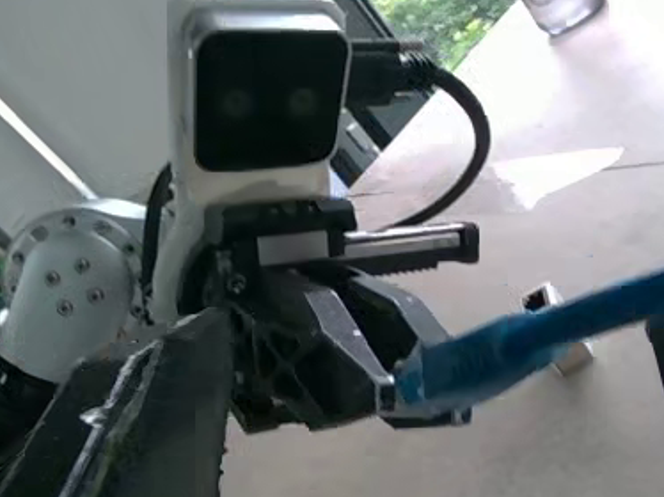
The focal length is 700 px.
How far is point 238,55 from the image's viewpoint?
18.3 cm

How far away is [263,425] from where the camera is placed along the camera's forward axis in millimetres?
188

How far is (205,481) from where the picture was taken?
3.34 inches

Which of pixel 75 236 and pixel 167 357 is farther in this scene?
pixel 75 236

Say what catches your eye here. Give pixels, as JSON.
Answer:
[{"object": "white coupler", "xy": [542, 299]}]

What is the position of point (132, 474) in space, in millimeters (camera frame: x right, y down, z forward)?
(-18, 21, 64)

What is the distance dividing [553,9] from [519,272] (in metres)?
0.369

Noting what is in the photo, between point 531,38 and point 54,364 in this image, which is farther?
point 531,38

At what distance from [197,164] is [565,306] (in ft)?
0.436

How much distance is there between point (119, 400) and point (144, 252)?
0.208 meters

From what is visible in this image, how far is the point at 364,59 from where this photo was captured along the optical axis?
206mm

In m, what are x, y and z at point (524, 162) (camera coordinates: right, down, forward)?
(0.139, -0.062, 0.501)

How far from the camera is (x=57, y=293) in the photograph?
0.283 m

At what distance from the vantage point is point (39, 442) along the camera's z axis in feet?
0.212

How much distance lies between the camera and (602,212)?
381 millimetres

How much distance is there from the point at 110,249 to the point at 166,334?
212 mm

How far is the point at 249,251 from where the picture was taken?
19.3 cm
